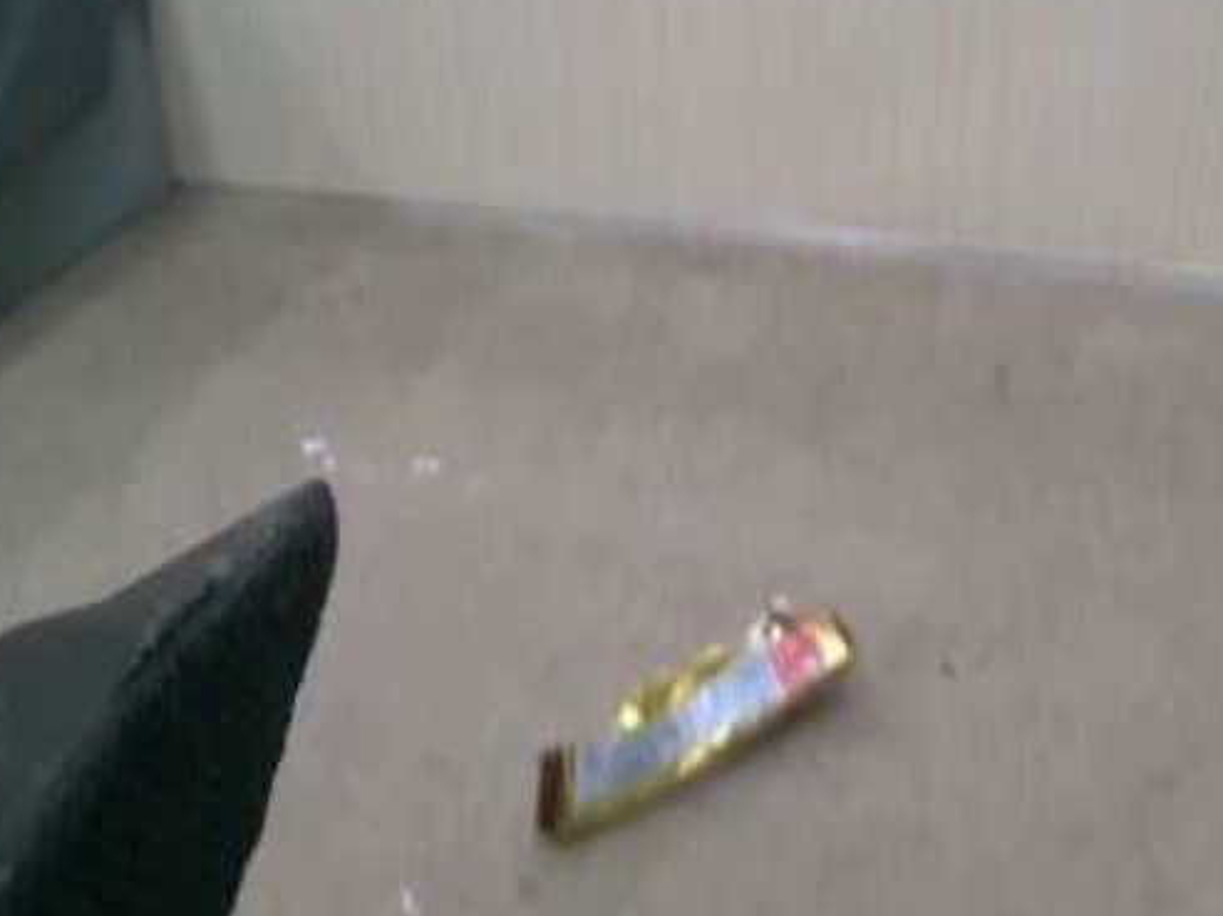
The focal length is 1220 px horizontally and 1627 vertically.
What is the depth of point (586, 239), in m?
1.27
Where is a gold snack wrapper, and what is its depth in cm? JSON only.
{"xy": [698, 721], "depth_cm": 67.5}
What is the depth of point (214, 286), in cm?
119.7
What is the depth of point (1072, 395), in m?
1.01
